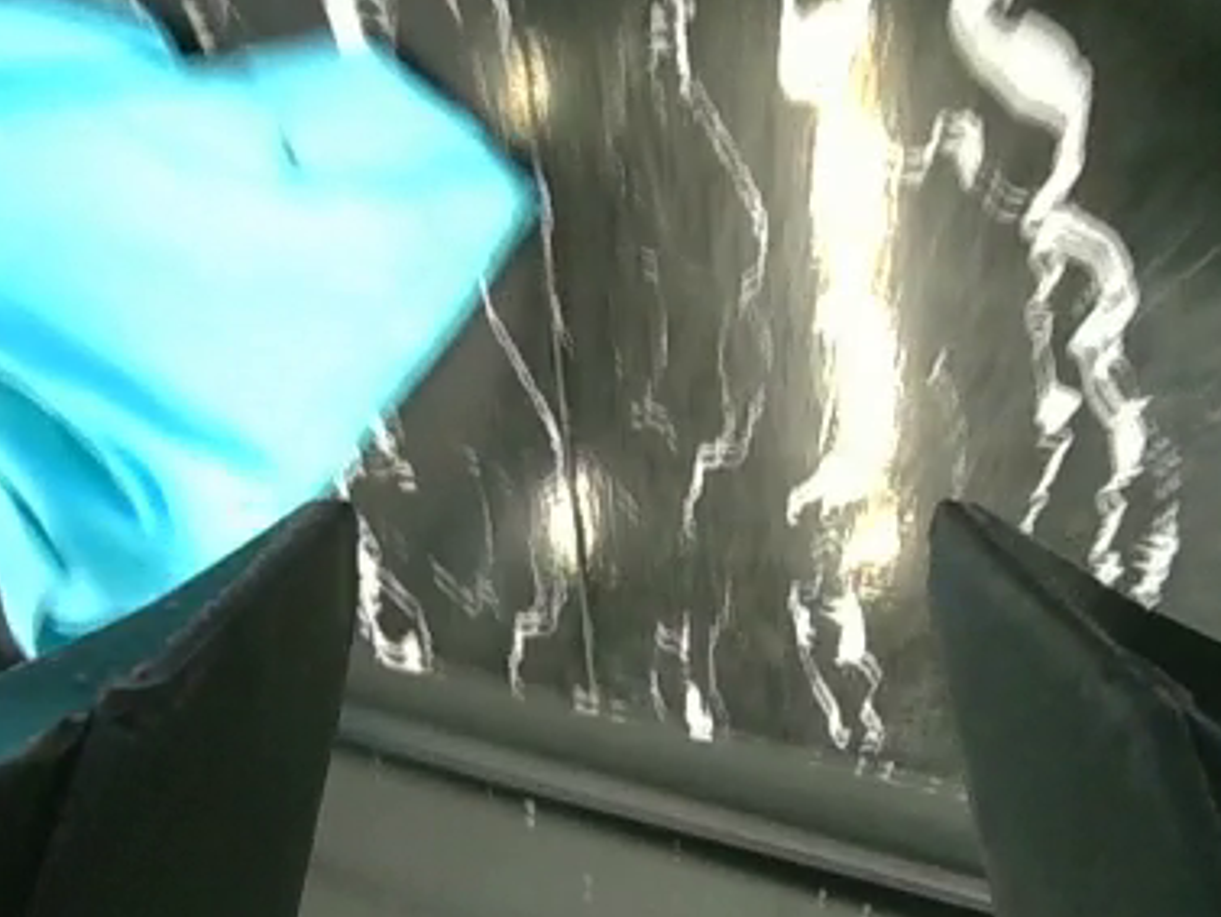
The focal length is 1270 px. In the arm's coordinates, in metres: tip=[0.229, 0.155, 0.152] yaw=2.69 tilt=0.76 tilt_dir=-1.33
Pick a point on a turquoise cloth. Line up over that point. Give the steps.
Turquoise cloth: pixel (127, 283)
Spot straight below the gripper: (996, 277)
Gap right in the image: about -0.260 m
Gap up in the image: about -0.030 m
Image right, in the arm's axes = (cos(yaw), sin(yaw)) = (cos(2.69), sin(2.69)) = (-0.900, 0.436)
Image up, in the arm's axes = (-sin(yaw), cos(yaw)) = (-0.436, -0.900)
Move = gap right * image right + gap up * image up = -0.260 * (-0.900, 0.436) + (-0.030) * (-0.436, -0.900) = (0.247, -0.086) m
New position = tip + move = (0.229, 0.155) + (0.247, -0.086) = (0.476, 0.069) m
Distance to move = sqrt(0.247^2 + (-0.086)^2) = 0.262 m
Lined up to begin with (within 0.02 m)? 0.262 >= 0.02, so no
